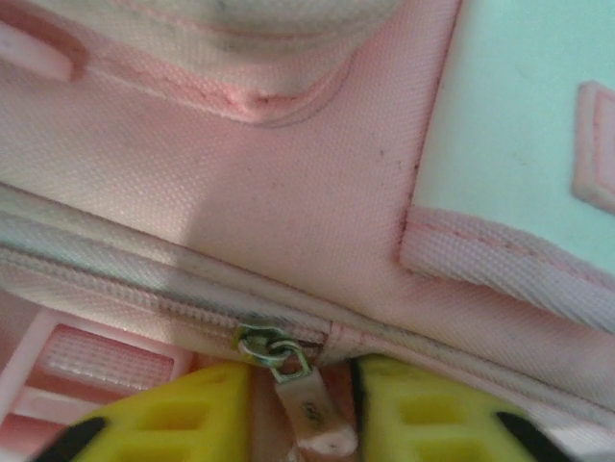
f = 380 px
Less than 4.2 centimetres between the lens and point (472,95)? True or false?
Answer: false
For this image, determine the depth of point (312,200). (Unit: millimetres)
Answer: 72 millimetres
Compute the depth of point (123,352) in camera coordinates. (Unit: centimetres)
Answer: 8.0 centimetres
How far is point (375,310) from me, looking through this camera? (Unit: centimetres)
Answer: 7.5 centimetres
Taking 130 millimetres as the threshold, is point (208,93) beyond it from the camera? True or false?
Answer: false
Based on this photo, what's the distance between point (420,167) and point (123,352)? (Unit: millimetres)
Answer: 73 millimetres
